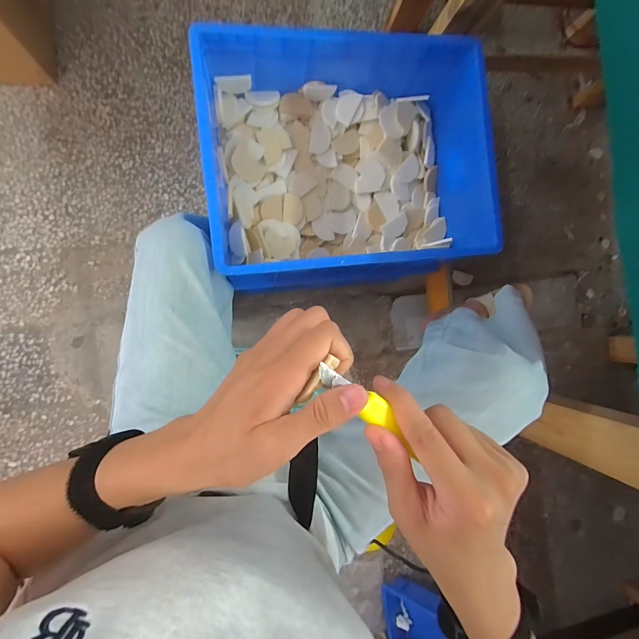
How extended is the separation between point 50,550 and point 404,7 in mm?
1285

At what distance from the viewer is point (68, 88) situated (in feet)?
2.849

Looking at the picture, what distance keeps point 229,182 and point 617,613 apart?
1.623 m

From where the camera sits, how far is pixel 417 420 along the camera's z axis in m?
0.190

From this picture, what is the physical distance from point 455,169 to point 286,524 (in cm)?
71.7

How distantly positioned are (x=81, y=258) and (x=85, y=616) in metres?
0.950

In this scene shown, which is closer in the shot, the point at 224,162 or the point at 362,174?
the point at 224,162

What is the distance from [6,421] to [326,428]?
3.457 ft

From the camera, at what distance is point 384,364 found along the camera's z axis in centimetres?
102.1

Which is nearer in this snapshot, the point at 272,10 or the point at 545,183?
the point at 272,10

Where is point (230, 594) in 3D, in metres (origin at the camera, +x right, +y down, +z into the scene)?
(-0.049, 0.151, 0.183)

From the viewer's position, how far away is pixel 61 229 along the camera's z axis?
87.2 centimetres

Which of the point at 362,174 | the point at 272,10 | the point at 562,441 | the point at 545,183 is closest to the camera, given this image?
the point at 562,441

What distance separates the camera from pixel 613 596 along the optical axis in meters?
1.016

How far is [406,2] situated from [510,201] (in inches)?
24.82

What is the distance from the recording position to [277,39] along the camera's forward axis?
54.9 centimetres

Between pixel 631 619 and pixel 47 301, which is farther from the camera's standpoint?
pixel 631 619

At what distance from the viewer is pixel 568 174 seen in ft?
3.608

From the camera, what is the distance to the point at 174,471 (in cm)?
19.2

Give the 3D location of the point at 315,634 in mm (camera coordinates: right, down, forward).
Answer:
(-2, 177, 187)

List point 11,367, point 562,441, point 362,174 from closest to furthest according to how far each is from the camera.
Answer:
point 562,441 < point 362,174 < point 11,367

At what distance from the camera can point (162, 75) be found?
0.906 m

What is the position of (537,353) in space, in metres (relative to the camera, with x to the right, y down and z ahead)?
(0.286, 0.044, 0.439)
